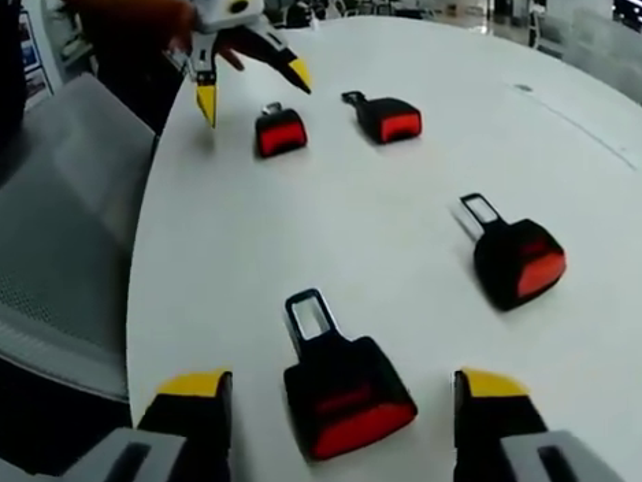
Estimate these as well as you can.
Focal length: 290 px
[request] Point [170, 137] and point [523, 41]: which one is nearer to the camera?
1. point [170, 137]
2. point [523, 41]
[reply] 1
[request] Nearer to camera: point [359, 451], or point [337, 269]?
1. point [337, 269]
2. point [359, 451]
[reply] 2
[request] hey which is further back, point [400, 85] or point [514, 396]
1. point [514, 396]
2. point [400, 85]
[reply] 2
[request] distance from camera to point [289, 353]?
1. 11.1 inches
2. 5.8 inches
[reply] 2
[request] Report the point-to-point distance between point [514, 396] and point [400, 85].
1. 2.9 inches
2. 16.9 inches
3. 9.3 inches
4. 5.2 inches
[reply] 2
